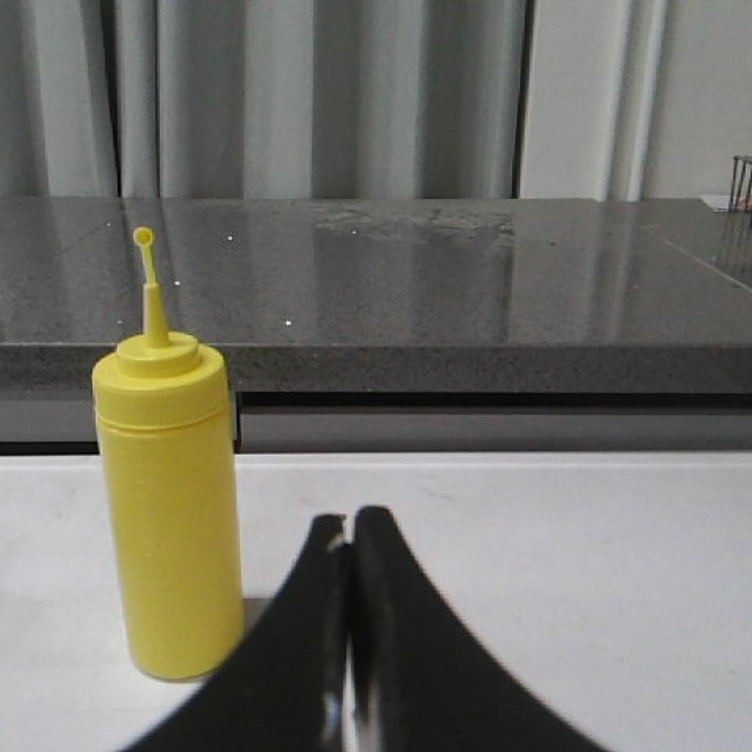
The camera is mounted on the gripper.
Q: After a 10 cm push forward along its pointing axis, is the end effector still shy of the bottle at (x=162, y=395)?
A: Yes
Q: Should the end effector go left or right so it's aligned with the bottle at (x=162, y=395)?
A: From what I can see, left.
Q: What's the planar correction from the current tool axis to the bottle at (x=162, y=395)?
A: Shift 8.7 cm to the left and 6.4 cm down.
